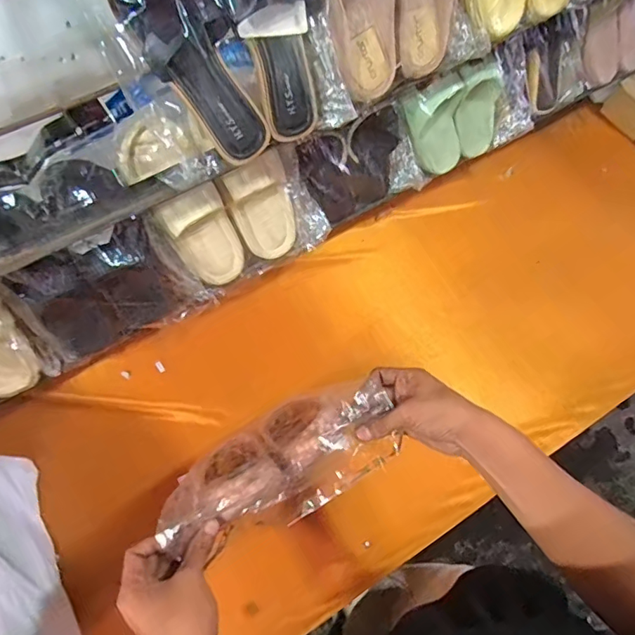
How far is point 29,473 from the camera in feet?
2.449

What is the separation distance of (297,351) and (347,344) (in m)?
0.099

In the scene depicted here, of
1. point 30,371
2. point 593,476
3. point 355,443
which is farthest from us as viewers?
point 593,476

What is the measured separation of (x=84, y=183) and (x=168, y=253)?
0.454 feet

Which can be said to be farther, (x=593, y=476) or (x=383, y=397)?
(x=593, y=476)

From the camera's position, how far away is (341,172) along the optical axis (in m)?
0.792

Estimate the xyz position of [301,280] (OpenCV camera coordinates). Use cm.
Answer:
(-3.0, -7.0, 93.3)

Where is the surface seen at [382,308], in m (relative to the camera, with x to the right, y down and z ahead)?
(0.121, -0.018, 0.910)

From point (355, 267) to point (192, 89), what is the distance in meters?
0.474

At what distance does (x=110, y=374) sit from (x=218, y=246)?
30.8 cm

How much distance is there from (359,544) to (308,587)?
93 mm

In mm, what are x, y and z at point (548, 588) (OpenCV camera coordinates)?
(207, 243, 438)

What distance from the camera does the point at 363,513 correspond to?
0.725 m

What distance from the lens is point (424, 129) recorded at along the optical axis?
2.618 ft

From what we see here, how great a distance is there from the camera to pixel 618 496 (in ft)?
4.471

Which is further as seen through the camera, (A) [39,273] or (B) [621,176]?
(B) [621,176]

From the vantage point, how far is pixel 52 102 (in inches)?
29.76

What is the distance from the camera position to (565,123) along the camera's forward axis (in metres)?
1.115

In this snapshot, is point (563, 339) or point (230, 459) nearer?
point (230, 459)

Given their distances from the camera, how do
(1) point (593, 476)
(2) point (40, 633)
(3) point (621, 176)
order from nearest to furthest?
(2) point (40, 633) → (3) point (621, 176) → (1) point (593, 476)

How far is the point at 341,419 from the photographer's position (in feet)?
1.691

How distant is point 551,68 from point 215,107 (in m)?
0.684

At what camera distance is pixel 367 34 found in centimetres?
57.1
